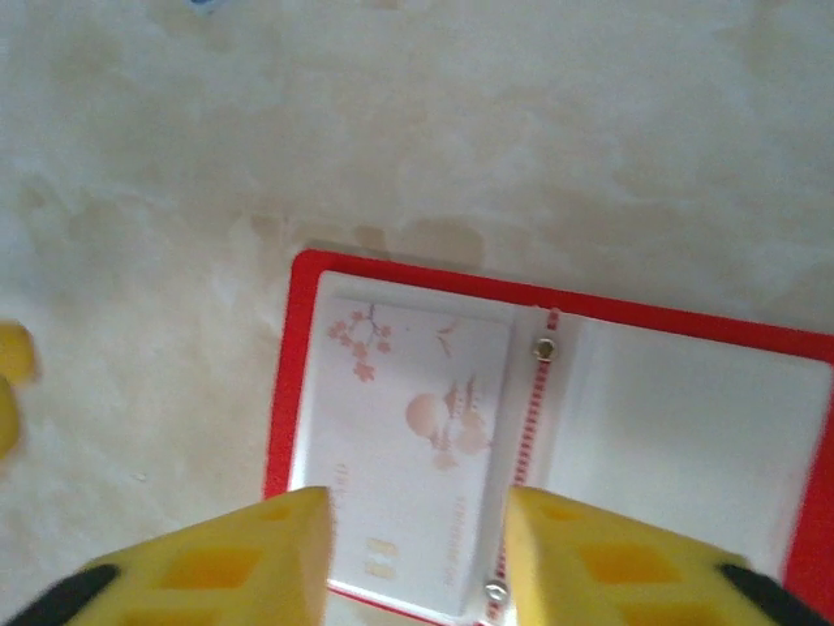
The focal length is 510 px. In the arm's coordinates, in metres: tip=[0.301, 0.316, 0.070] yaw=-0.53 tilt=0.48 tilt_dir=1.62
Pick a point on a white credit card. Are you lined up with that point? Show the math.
White credit card: pixel (400, 407)
Spot straight below the gripper: (469, 436)
Gap right in the image: about -0.020 m
Gap up in the image: about 0.007 m
Image right, in the arm's axes = (cos(yaw), sin(yaw)) = (cos(-0.53), sin(-0.53)) = (0.863, -0.506)
Image up, in the arm's axes = (-sin(yaw), cos(yaw)) = (0.506, 0.863)
Move = gap right * image right + gap up * image up = -0.020 * (0.863, -0.506) + 0.007 * (0.506, 0.863) = (-0.014, 0.016) m
Goal = tip + move = (0.301, 0.316) + (-0.014, 0.016) = (0.287, 0.332) m
Distance to move = sqrt((-0.014)^2 + 0.016^2) = 0.021 m
Lined up (within 0.02 m)? 0.021 >= 0.02, so no
